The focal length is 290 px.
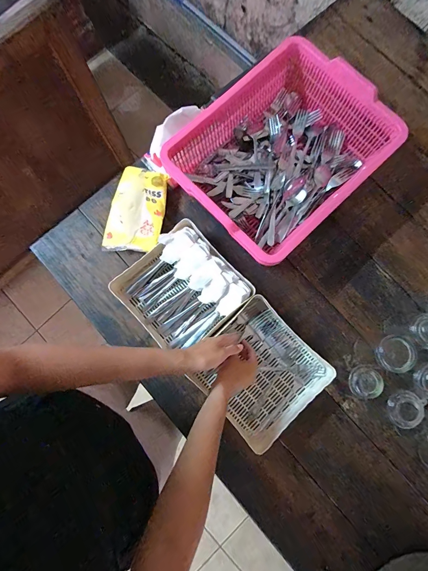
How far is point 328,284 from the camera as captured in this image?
24.47 inches

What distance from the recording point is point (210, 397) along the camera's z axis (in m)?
0.477

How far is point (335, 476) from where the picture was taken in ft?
1.845

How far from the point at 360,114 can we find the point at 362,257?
0.941 ft

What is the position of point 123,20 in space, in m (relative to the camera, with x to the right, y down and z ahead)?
(-0.493, -1.436, 1.576)

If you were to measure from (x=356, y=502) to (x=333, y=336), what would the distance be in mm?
307

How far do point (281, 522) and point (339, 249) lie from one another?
561 mm

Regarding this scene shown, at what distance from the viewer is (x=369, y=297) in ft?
2.037

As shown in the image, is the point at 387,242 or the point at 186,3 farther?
the point at 186,3

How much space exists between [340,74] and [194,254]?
0.453m

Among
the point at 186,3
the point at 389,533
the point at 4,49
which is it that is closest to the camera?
the point at 389,533

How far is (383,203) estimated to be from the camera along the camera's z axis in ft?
2.138

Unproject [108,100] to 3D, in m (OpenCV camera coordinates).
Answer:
(-0.542, -0.950, 1.491)

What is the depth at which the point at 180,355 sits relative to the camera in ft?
1.400

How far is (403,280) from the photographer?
0.621 metres

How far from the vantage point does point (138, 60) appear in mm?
1623

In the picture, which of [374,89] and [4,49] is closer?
[374,89]

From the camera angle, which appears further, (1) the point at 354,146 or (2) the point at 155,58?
(2) the point at 155,58

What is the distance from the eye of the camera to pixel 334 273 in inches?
24.71

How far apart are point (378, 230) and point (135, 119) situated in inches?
55.80

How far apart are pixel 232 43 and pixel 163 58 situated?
1.501 feet

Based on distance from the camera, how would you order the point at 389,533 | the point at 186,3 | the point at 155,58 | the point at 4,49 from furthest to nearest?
the point at 155,58, the point at 186,3, the point at 4,49, the point at 389,533

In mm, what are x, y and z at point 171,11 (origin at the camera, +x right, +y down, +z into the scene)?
(-207, -1343, 1425)
